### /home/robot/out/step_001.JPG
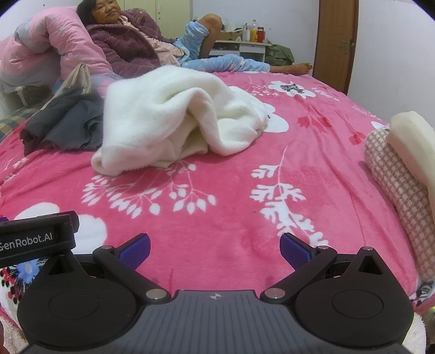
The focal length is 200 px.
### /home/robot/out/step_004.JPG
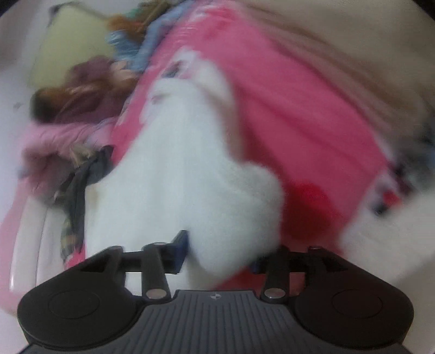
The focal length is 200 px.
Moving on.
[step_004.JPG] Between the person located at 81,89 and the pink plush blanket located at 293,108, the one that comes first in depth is the pink plush blanket.
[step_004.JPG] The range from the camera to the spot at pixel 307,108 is 0.132m.
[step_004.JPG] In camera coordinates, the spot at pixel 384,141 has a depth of 0.091m.
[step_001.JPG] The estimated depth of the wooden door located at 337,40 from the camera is 1.479m.
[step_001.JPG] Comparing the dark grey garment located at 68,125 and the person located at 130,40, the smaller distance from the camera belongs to the dark grey garment.
